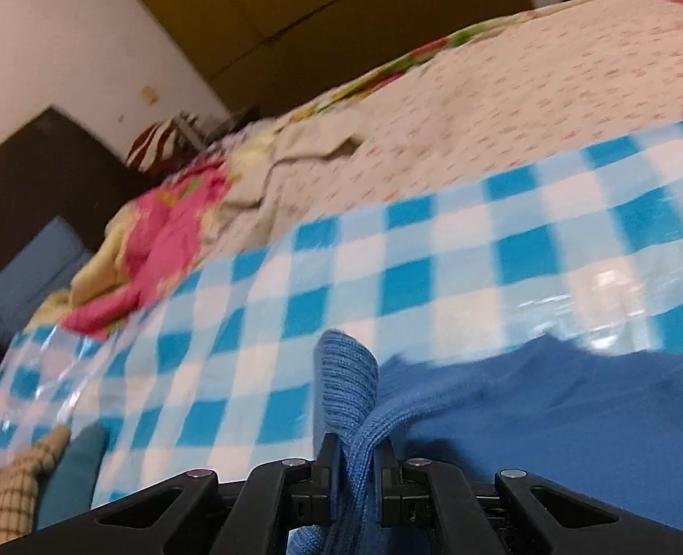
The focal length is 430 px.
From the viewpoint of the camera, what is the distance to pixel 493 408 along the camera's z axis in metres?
0.25

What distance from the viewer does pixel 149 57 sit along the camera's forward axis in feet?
5.88

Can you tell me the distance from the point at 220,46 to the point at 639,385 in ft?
7.55

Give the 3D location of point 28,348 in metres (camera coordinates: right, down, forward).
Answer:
(-0.613, 0.114, 0.680)

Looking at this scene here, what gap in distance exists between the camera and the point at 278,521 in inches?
2.72

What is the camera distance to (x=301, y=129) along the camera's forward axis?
0.75 m

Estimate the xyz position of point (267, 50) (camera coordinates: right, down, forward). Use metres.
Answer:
(-0.374, -1.151, 1.955)

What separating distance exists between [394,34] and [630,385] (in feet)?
6.59

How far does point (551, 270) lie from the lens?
31.2 centimetres

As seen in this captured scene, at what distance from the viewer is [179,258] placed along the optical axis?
780 millimetres

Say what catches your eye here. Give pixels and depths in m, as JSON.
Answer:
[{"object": "blue knit sweater", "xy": [592, 429], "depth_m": 0.202}, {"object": "blue-and-white checked cover", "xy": [418, 261], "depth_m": 0.398}, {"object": "blue pillow", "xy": [26, 279], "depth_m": 0.882}]

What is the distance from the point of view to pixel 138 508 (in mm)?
69

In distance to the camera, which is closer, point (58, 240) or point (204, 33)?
point (58, 240)

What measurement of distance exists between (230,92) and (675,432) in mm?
2378

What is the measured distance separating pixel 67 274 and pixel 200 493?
112.5cm

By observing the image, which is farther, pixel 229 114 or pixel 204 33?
pixel 229 114

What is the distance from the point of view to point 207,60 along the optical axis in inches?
79.50

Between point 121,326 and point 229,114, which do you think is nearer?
point 121,326
